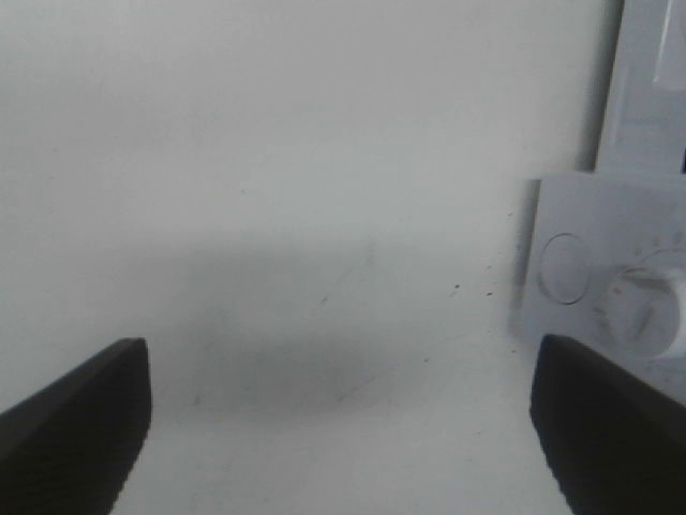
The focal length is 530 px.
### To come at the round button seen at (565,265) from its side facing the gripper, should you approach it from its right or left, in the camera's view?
left

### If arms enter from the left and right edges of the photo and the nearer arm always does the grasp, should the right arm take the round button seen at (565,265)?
yes

